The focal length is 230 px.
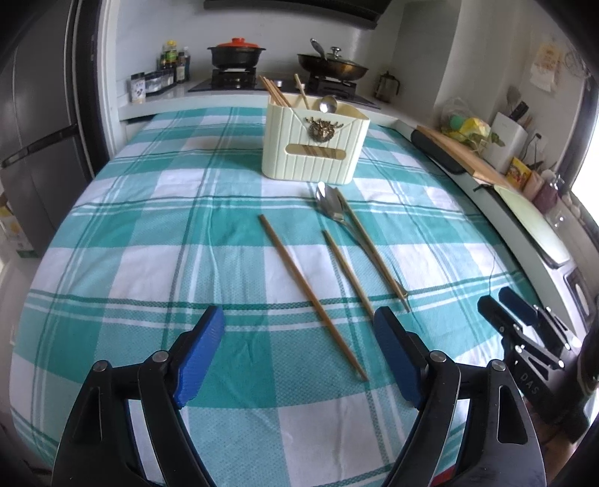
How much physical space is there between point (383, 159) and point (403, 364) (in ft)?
1.809

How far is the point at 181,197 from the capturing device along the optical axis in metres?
0.309

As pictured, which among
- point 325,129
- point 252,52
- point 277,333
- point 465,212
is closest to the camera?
point 277,333

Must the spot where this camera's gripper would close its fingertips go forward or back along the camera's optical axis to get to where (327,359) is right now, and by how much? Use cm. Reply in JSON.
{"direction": "forward", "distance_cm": 5.9}

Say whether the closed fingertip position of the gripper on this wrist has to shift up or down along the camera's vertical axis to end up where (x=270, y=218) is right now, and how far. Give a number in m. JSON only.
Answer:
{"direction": "up", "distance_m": 0.074}

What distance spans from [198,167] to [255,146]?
14.3 cm

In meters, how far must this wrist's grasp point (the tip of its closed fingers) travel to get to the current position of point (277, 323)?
0.088

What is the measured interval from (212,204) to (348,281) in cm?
21.2

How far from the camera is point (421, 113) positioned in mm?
855

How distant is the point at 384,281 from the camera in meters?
0.262

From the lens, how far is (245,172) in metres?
0.375

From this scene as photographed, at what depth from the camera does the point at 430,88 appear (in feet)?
2.462

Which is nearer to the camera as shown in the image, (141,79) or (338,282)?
(338,282)

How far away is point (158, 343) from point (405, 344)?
0.651ft

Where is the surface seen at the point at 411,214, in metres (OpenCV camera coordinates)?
(0.204, -0.059, 0.375)

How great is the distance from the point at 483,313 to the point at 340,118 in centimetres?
30.9

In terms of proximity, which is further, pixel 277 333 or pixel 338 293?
pixel 338 293

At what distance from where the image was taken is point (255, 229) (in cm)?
28.9

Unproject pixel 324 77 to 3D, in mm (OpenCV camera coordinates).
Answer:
(116, -740, 804)

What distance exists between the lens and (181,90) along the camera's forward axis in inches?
26.36

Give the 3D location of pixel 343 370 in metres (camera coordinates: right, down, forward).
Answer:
(0.040, 0.109, 0.183)

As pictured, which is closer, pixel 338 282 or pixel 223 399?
pixel 223 399

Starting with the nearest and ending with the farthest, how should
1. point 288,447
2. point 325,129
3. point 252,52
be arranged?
point 288,447 → point 325,129 → point 252,52

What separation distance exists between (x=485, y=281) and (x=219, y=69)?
110.8cm

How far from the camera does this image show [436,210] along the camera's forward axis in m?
0.405

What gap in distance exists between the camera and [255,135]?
0.503m

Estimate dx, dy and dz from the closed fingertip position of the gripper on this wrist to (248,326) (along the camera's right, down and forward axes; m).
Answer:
(-0.045, 0.038, 0.070)
